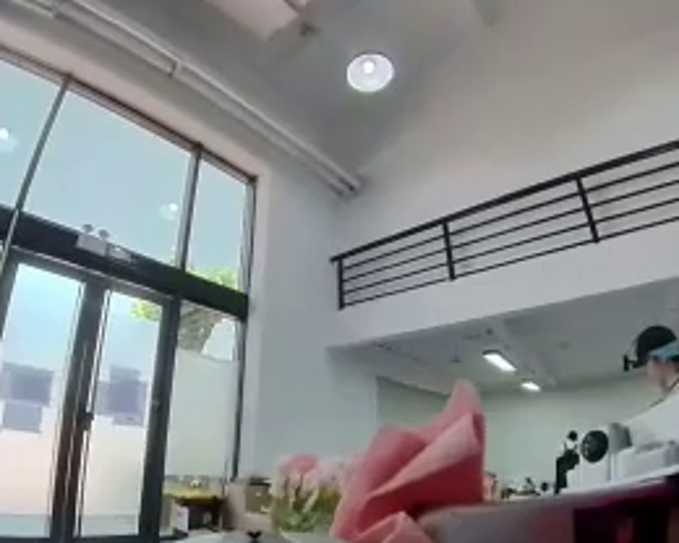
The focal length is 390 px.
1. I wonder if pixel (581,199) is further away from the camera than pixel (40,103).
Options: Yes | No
Yes
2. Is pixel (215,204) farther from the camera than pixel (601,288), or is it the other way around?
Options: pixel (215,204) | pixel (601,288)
pixel (215,204)
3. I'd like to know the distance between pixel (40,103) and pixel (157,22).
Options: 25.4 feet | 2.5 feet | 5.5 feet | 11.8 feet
5.5 feet
